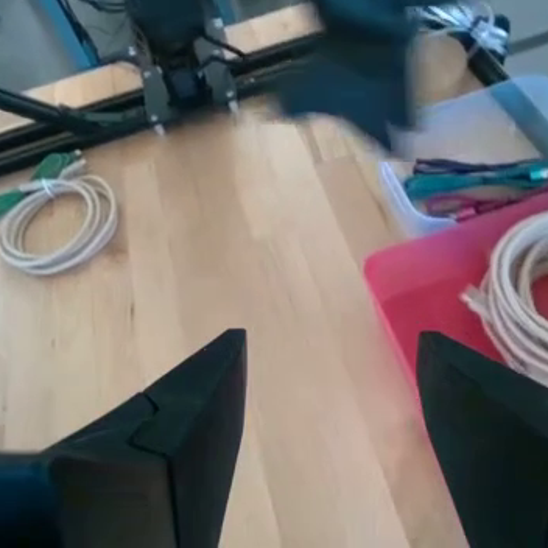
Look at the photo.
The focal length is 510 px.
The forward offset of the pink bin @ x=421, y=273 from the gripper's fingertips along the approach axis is 348mm.
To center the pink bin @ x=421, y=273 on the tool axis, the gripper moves 114mm to the right and 119mm down.
